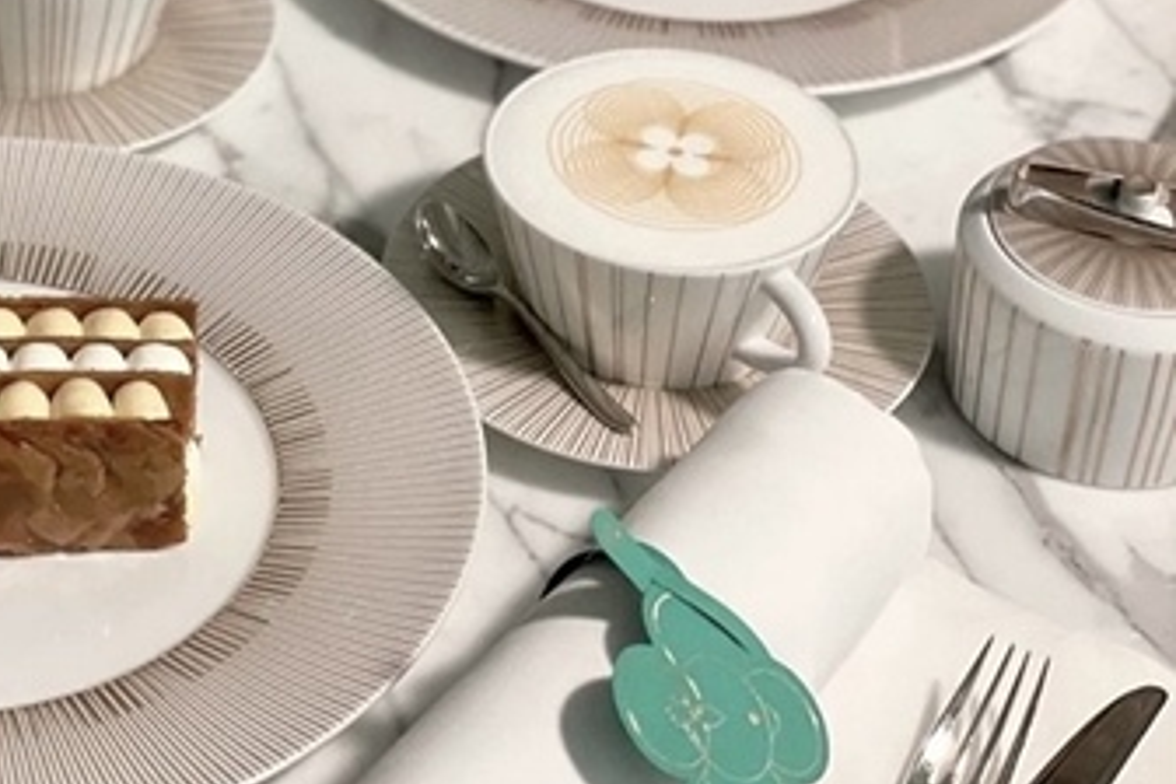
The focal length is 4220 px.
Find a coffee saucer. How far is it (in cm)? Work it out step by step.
Location: (670, 418)
Endpoints: (460, 348), (929, 334)
Apparent size = sqrt((929 - 460)^2 + (348 - 334)^2) = 469 px
Real size ≈ 12.9 cm
Distance from the camera = focal length * real size / apparent size = 4220 * 12.9 / 469 = 116.1 cm
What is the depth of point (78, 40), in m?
1.236
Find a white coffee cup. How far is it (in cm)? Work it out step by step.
Location: (670, 211)
Endpoints: (491, 120), (831, 334)
Apparent size = sqrt((831 - 491)^2 + (334 - 120)^2) = 402 px
Real size ≈ 10.9 cm
Distance from the camera = focal length * real size / apparent size = 4220 * 10.9 / 402 = 114.4 cm
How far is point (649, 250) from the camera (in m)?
1.126
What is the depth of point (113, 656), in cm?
106.4
